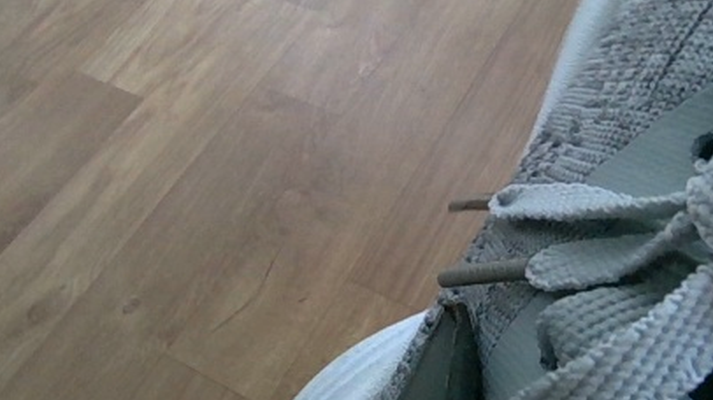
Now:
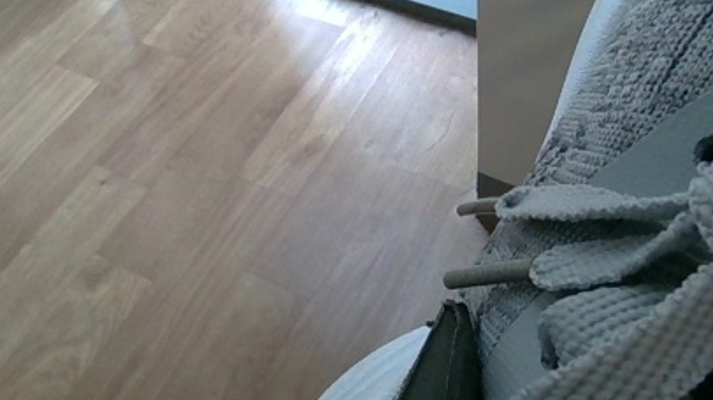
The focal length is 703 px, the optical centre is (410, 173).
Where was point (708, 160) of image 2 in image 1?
on the gripper
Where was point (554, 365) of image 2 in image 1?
on the gripper
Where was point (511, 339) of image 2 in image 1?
on the gripper
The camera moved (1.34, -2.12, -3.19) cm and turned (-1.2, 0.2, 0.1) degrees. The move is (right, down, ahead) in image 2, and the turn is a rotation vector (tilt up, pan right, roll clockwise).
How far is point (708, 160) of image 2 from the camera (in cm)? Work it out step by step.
Same point in image 1: it moves with the camera, so can't triangulate
Estimated depth ≈ 8.0 cm
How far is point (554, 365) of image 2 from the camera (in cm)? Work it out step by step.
Same point in image 1: it moves with the camera, so can't triangulate
Estimated depth ≈ 7.6 cm
